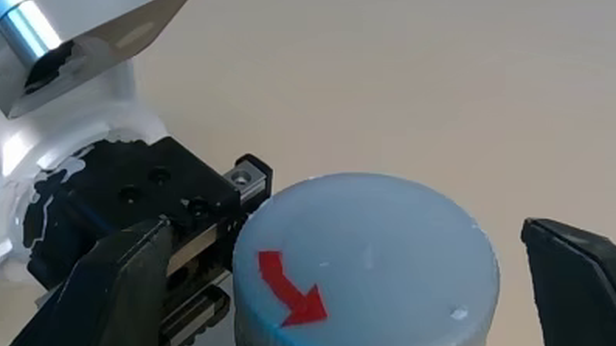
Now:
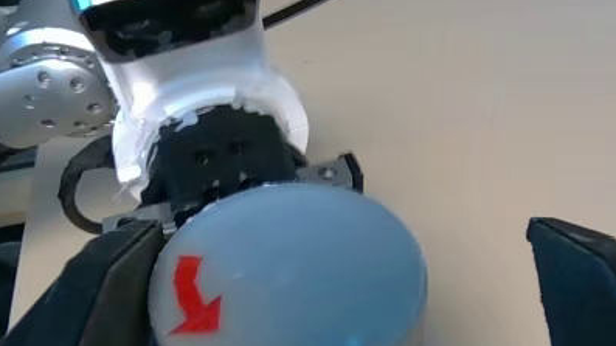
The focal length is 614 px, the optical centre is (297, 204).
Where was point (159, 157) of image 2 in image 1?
[39, 222]
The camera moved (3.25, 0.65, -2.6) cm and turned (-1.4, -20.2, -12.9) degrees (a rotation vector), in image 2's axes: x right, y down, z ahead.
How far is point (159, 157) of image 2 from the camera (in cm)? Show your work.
Match in image 1: (39, 222)
Lens distortion: small
With the camera's turn undone = (39, 222) rotated by (1.4, 20.2, 12.9) degrees = (271, 176)
Parallax in x = 271 - 159 = 112 px
Pixels from centre = 271 - 297 = -26 px
Depth = (focal length * move right - pixels from centre * move ahead) / parallax = (614 * 3.25 - (-26) * (-2.6)) / 112 = (1995.5 - 67.6) / 112 = 1927.9 / 112 = 17.2 cm
